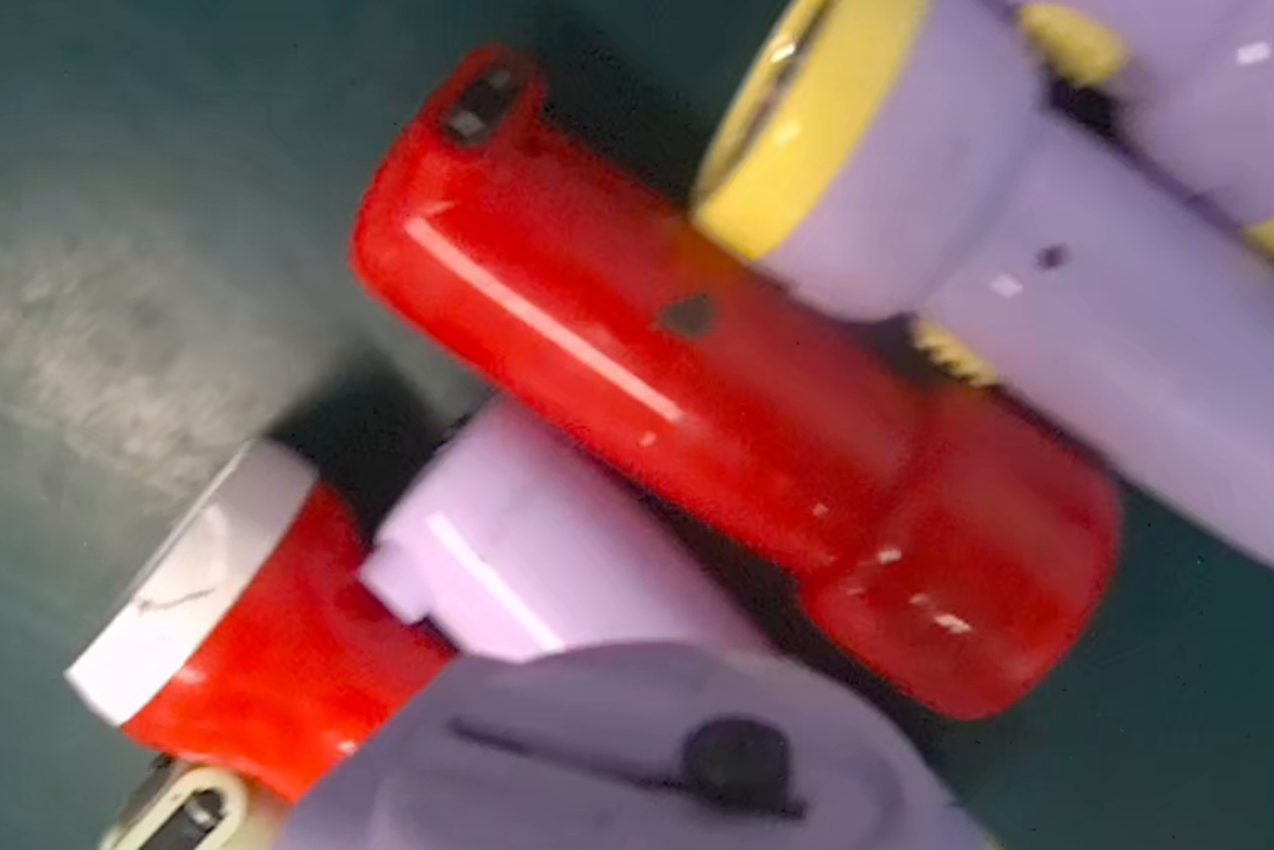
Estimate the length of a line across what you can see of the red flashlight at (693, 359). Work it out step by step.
Real span ≈ 12.3 cm
Edge pixels: (394, 145), (1077, 633)
Span in the image = √((1077 − 394)² + (633 − 145)²) = 839 px
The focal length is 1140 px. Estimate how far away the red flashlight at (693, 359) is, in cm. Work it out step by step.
Depth = focal length × real span / span in the image = 1140 × 12.3 / 839 = 16.7 cm
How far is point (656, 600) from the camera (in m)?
0.183
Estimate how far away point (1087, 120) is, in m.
0.173
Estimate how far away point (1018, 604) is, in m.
0.174
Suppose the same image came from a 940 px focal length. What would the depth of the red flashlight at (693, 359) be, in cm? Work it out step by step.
Depth = focal length × real span / span in the image = 940 × 12.3 / 839 = 13.8 cm
